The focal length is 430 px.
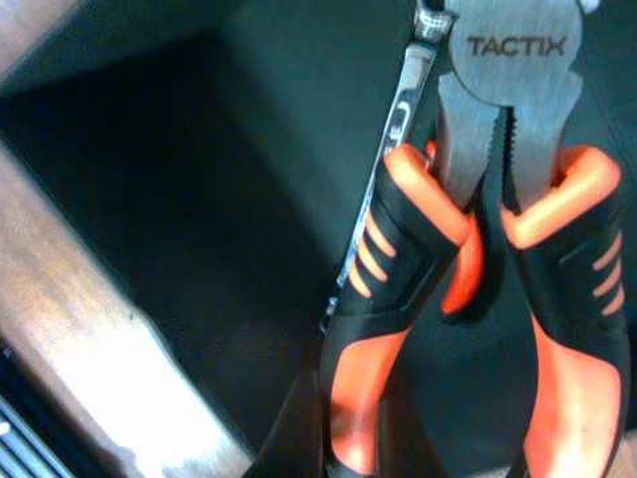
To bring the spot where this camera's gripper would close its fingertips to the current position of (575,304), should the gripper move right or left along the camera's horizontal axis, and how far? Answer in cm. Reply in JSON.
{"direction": "right", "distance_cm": 3.7}

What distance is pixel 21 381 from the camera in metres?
0.299

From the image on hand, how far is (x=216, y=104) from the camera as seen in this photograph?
0.666 feet

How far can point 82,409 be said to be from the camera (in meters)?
0.299

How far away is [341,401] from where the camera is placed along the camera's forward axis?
81 millimetres

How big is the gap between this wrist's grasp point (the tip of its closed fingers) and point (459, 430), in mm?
105

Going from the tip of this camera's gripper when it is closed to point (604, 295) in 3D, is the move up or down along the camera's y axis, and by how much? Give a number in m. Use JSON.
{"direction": "up", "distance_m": 0.025}

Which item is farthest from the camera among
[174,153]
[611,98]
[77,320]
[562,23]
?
[77,320]

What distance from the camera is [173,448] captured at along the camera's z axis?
29.3cm

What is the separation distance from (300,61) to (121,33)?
0.071 meters

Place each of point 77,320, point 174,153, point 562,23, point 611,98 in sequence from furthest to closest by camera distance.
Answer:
1. point 77,320
2. point 174,153
3. point 611,98
4. point 562,23

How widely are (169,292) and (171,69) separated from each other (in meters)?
0.104

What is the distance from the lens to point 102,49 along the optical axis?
152mm

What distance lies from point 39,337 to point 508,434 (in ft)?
0.919

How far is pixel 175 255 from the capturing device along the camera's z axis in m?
0.183

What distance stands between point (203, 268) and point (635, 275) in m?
0.192

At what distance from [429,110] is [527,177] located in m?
0.118

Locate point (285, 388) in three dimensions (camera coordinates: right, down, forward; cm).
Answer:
(-1.4, 6.7, 19.4)

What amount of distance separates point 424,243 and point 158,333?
0.375 feet

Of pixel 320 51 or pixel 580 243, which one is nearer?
pixel 580 243

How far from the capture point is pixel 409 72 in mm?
172

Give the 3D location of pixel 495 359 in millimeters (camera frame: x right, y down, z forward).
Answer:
(86, 58, 203)

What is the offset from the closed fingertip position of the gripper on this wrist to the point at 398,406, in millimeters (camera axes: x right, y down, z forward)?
(7, -5, -21)

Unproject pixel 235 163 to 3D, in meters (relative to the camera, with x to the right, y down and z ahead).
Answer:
(-0.039, -0.036, 0.211)

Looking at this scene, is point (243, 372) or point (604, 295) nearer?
point (604, 295)

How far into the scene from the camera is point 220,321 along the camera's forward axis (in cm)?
18.5

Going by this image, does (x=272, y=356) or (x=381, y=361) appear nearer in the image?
(x=381, y=361)
